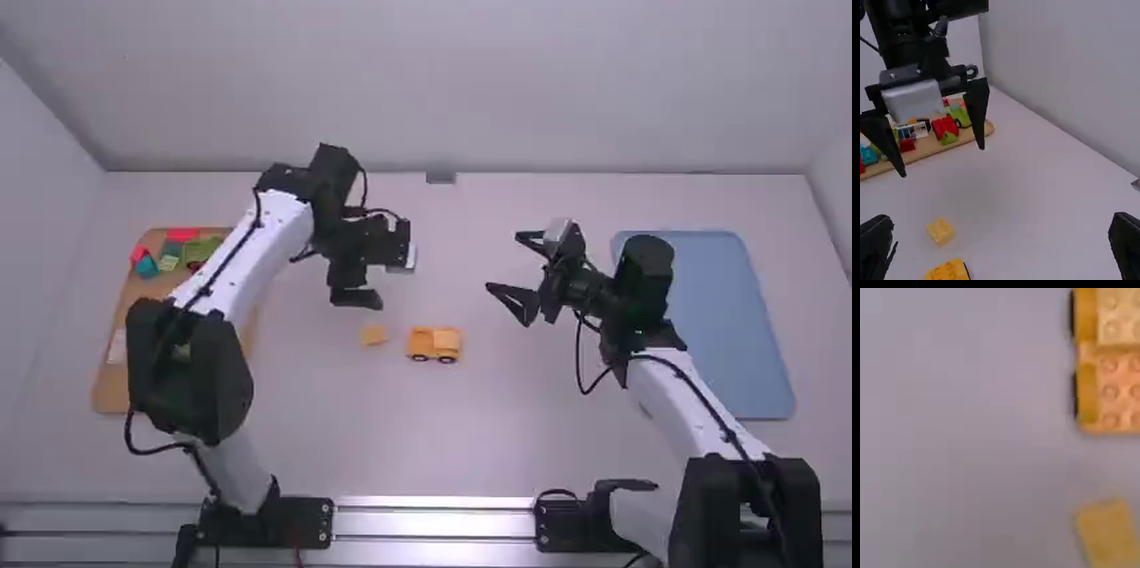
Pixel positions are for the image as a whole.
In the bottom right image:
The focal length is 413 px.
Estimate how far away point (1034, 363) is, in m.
0.261
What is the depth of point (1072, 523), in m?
0.261
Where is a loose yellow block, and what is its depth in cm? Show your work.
Pixel: (1110, 538)
Opposite edges: (1081, 546), (1135, 530)
Size in the image = √((1135 − 1081)² + (546 − 530)²) = 56 px
True size ≈ 3.3 cm
Distance = focal length × true size / size in the image = 413 × 3.3 / 56 = 24.3 cm
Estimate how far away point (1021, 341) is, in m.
0.261
